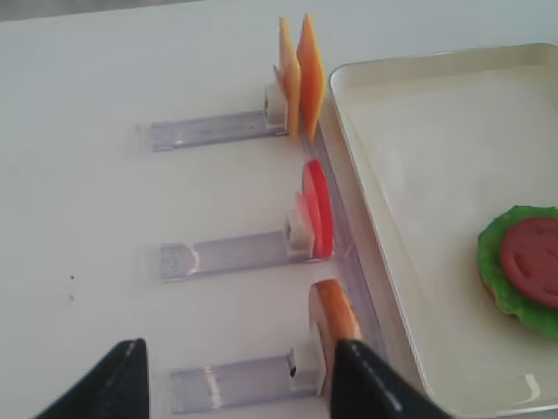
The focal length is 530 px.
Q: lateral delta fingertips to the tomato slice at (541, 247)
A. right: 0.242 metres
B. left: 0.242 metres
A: A. right: 0.242 metres
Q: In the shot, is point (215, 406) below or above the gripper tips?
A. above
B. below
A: B. below
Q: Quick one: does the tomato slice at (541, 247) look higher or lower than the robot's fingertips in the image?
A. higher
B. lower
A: A. higher
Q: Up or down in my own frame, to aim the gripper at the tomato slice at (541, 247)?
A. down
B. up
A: A. down
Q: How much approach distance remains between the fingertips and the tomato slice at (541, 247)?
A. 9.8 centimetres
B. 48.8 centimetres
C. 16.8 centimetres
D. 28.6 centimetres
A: D. 28.6 centimetres
